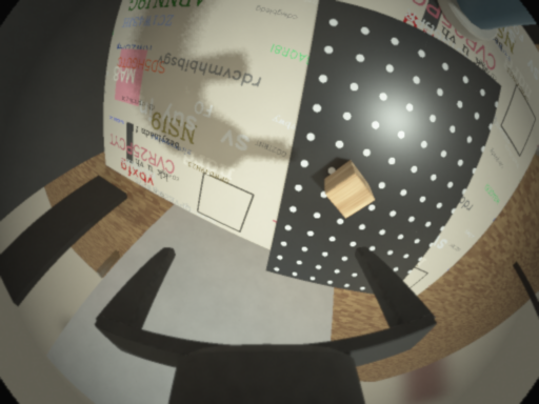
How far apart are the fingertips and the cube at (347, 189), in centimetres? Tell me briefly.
The gap between the jaw tips and the cube at (347, 189) is about 12.7 centimetres.

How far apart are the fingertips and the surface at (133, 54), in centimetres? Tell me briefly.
The gap between the jaw tips and the surface at (133, 54) is about 33.9 centimetres.

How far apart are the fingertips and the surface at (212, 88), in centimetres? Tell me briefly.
The gap between the jaw tips and the surface at (212, 88) is about 20.7 centimetres.

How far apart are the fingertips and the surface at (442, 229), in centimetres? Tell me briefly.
The gap between the jaw tips and the surface at (442, 229) is about 29.3 centimetres.

